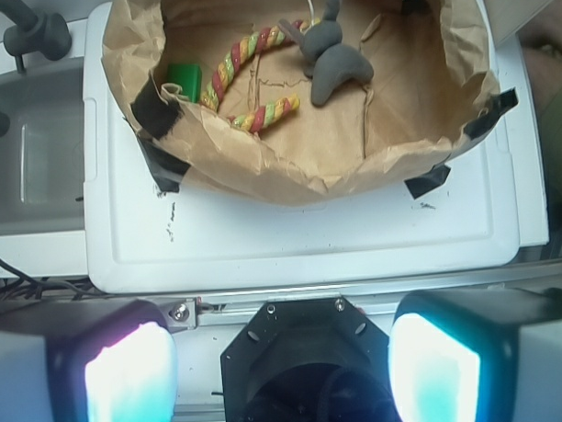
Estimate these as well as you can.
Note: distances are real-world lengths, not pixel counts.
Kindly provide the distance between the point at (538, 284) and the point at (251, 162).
12.0 inches
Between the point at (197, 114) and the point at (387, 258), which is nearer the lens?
the point at (197, 114)
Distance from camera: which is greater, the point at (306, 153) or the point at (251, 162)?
the point at (306, 153)
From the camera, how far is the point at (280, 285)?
11.0 inches
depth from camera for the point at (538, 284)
11.0 inches
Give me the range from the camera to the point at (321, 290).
11.0 inches
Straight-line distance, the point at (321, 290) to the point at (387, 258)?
2.7 inches
